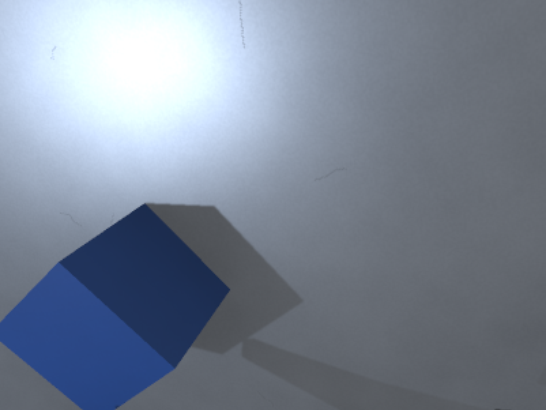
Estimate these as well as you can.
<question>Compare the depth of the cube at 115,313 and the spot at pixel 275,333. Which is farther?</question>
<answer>The spot at pixel 275,333.</answer>
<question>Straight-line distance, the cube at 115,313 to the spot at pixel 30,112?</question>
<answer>About 6.9cm.</answer>
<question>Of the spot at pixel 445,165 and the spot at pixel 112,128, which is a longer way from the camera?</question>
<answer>The spot at pixel 112,128.</answer>
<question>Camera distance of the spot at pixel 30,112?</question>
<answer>About 14.5cm.</answer>
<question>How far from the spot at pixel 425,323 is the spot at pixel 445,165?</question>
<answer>About 5.0cm.</answer>
